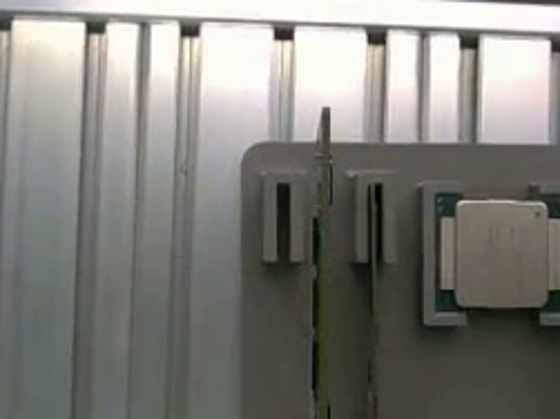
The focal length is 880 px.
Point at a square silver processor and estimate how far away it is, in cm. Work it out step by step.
Pixel: (498, 235)
Edges: (501, 201), (501, 308)
Apparent size = 308 - 201 = 107 px
Actual size ≈ 4.3 cm
Depth = focal length · actual size / apparent size = 880 · 4.3 / 107 = 35.4 cm
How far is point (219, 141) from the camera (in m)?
0.371
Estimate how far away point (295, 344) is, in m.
0.362
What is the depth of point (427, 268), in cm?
35.5
